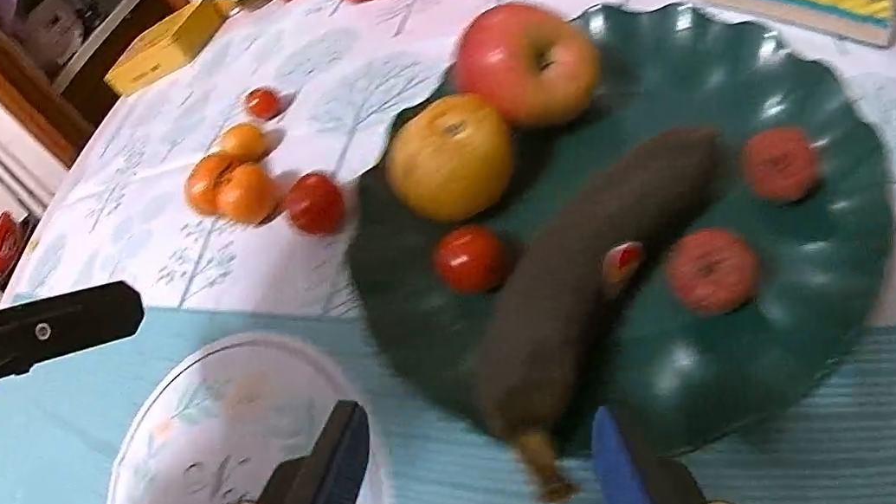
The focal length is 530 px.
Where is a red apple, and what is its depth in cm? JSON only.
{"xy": [528, 62], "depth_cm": 22.4}
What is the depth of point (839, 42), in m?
0.234
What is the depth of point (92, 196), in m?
0.478
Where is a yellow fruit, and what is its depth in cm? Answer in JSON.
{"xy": [450, 153], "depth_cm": 21.5}
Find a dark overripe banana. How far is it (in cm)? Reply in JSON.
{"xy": [583, 268], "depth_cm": 18.0}
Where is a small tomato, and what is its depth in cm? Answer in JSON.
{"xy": [472, 257], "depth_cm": 21.1}
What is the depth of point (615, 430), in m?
0.104
